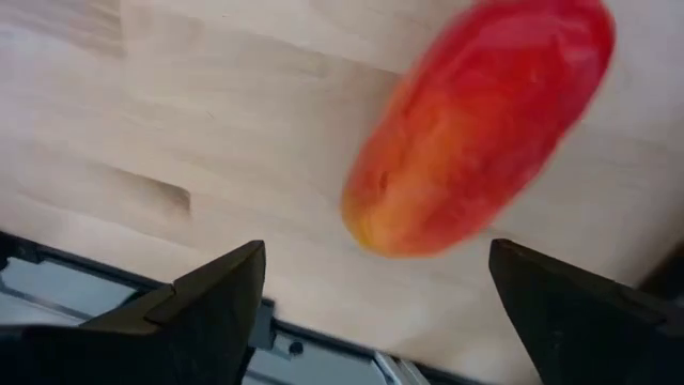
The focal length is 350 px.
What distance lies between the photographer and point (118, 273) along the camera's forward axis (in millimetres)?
266

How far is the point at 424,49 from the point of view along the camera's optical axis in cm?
14.3

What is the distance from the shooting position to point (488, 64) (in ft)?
0.313

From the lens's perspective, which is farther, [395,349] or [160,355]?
[395,349]

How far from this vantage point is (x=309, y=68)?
0.155 metres

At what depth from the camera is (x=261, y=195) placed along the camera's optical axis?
19.8 cm

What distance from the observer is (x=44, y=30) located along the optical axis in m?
0.169

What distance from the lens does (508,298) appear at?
0.097 meters

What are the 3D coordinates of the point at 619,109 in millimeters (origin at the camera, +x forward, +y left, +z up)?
(140, -112, 34)

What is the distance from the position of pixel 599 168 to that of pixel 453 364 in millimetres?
166

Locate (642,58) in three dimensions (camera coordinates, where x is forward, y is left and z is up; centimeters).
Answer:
(12.9, -11.2, 5.1)

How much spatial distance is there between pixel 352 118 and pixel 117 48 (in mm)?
120

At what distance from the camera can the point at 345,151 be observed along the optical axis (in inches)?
6.85

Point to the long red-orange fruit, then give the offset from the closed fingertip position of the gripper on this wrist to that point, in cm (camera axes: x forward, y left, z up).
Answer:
(478, 123), offset (-0.8, -2.9, 3.9)

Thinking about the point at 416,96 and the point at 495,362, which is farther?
the point at 495,362

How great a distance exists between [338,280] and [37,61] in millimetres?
204

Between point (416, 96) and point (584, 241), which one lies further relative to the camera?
point (584, 241)

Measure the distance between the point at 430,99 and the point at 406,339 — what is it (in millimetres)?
190
